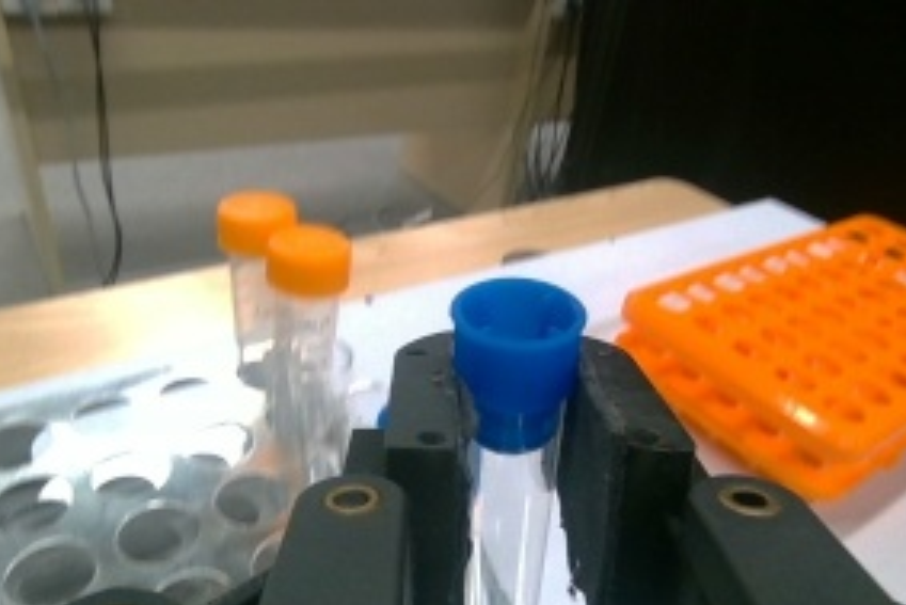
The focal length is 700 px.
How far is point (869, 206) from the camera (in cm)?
108.5
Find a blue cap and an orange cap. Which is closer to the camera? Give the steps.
Blue cap: pixel (517, 315), depth ≈ 11.3 cm
Orange cap: pixel (257, 212), depth ≈ 18.1 cm
Comparison: 11.3 < 18.1
Closer: blue cap
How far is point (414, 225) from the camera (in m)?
2.028
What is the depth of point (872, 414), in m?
0.278
